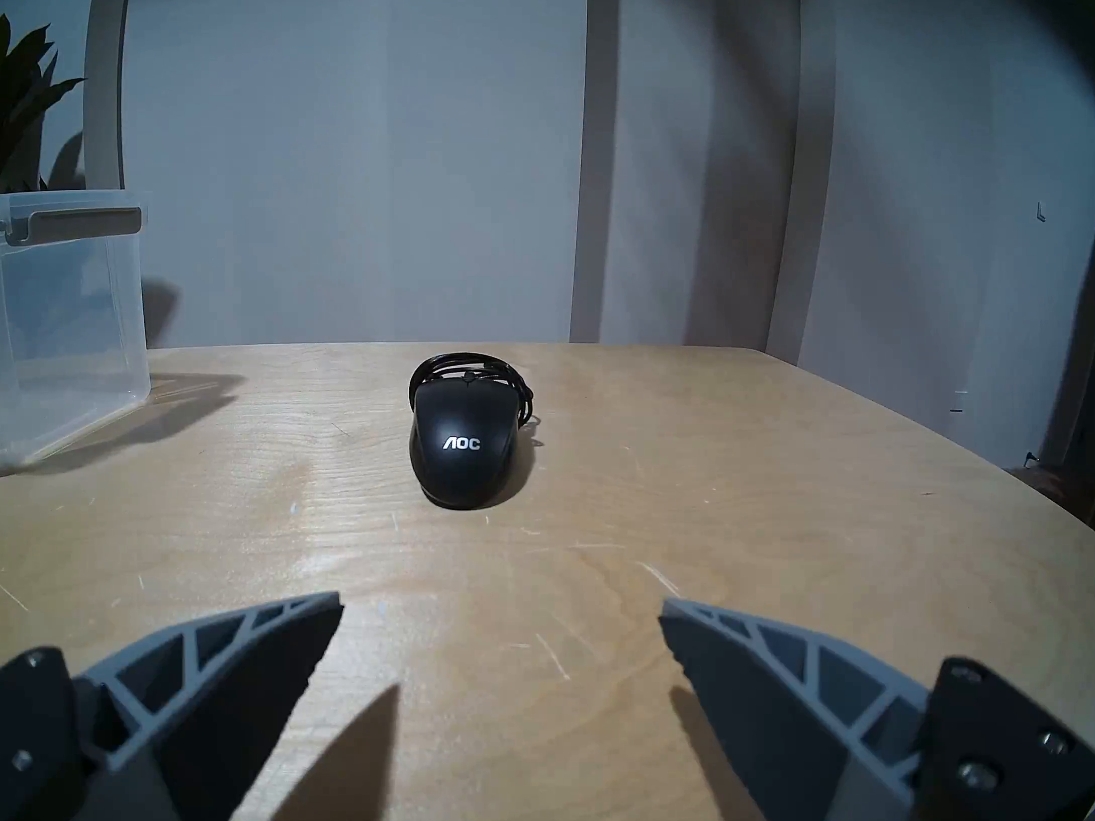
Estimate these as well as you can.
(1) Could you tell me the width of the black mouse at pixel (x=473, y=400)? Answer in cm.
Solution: 5.3 centimeters
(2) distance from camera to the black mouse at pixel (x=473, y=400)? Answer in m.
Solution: 0.253 meters
